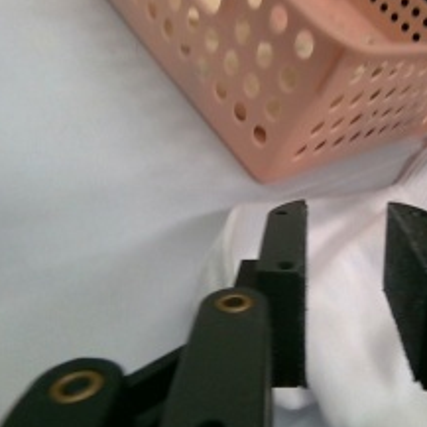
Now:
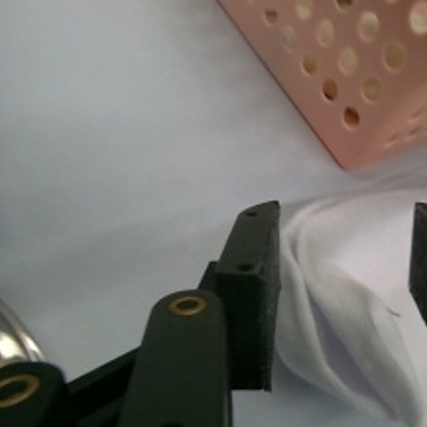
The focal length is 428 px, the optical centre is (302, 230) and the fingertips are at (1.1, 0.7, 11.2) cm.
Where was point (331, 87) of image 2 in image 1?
[241, 109]
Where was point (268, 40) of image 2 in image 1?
[184, 69]
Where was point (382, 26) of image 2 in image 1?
[275, 54]
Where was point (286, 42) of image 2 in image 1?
[199, 71]
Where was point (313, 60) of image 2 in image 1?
[224, 86]
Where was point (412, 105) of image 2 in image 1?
[309, 120]
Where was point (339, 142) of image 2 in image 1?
[252, 157]
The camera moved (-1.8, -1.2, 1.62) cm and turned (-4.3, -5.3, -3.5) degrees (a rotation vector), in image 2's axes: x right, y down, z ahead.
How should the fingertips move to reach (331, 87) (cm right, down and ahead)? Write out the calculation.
Same point in image 1: (241, 109)
Lens distortion: small
With the camera's turn undone = (241, 109) rotated by (4.3, 5.3, 3.5) degrees = (289, 72)
Disparity in x = 289 - 331 = -42 px
Pixels from centre = 289 - 302 = -13 px
Depth = (focal length * move right - pixels from centre * move ahead) / disparity = (428 * (-1.8) - (-13) * 1.62) / (-42) = (-770.4 - (-21.06)) / (-42) = -749.34 / (-42) = 17.8 cm
Right of the camera = (x - centre x) * depth / focal length = (331 - 302) * 17.8 / 428 = 1.2 cm
Down from the camera = (y - centre y) * depth / focal length = (87 - 230) * 17.8 / 428 = -5.9 cm
Offset = (right, down, depth) - fingertips = (1.2, -5.9, 17.8) - (1.1, 0.7, 11.2) = (0.1, -6.6, 6.6) cm
Between the fingers? no
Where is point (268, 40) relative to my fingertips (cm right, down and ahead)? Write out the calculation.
Same point in image 1: (184, 69)
Lens distortion: small
With the camera's turn undone = (184, 69) rotated by (4.3, 5.3, 3.5) degrees = (234, 29)
Disparity in x = 234 - 268 = -34 px
Pixels from centre = 234 - 302 = -68 px
Depth = (focal length * move right - pixels from centre * move ahead) / disparity = (428 * (-1.8) - (-68) * 1.62) / (-34) = (-770.4 - (-110.16)) / (-34) = -660.24 / (-34) = 19.4 cm
Right of the camera = (x - centre x) * depth / focal length = (268 - 302) * 19.4 / 428 = -1.5 cm
Down from the camera = (y - centre y) * depth / focal length = (40 - 230) * 19.4 / 428 = -8.6 cm
Offset = (right, down, depth) - fingertips = (-1.5, -8.6, 19.4) - (1.1, 0.7, 11.2) = (-2.6, -9.3, 8.2) cm
Between the fingers? no
